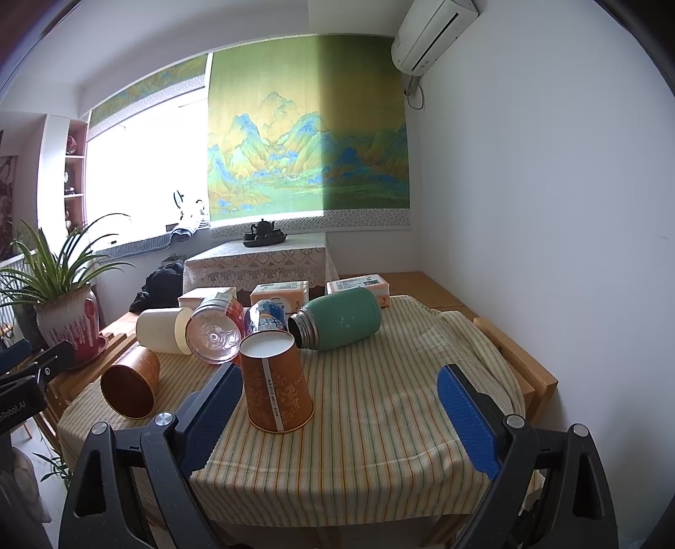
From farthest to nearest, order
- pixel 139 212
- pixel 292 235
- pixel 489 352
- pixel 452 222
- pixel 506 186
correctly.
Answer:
pixel 139 212, pixel 292 235, pixel 452 222, pixel 506 186, pixel 489 352

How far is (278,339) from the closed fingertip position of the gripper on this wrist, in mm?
123

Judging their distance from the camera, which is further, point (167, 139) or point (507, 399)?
point (167, 139)

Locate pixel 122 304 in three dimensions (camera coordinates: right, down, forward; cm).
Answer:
(-207.3, 10.8, 184.8)

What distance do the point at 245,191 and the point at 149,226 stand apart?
1318mm

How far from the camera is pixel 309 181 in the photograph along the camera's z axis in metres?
1.667

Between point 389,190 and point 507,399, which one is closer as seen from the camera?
point 507,399

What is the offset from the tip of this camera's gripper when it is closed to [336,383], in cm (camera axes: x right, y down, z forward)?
(-0.5, 7.1, 16.9)

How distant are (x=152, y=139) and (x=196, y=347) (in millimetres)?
3011

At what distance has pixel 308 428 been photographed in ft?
0.755

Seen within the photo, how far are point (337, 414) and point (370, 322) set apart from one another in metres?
0.151

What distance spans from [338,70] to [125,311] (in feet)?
9.032

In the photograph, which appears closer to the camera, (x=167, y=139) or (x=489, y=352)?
(x=489, y=352)

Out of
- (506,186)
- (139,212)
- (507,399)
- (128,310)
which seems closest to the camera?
(507,399)

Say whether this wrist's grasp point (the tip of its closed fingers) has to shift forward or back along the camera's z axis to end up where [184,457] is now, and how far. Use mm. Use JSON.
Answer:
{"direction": "back", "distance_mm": 76}

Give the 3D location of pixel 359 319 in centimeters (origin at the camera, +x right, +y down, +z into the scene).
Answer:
(2.8, 3.6, 35.6)

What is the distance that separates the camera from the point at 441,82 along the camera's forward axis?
41.83 inches

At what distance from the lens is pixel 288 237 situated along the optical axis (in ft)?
5.113

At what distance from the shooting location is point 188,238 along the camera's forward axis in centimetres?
170.1

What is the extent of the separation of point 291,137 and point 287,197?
444 mm

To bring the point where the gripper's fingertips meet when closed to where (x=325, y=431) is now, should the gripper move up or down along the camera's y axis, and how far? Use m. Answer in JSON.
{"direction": "down", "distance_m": 0.097}

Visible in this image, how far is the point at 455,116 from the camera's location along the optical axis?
1051 mm

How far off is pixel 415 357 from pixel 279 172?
166.9 cm

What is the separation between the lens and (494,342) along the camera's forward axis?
0.408 meters

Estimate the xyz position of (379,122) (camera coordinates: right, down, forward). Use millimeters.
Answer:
(284, -1201, 1537)

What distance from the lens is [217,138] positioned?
1502mm

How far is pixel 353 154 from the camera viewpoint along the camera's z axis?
1.616 meters
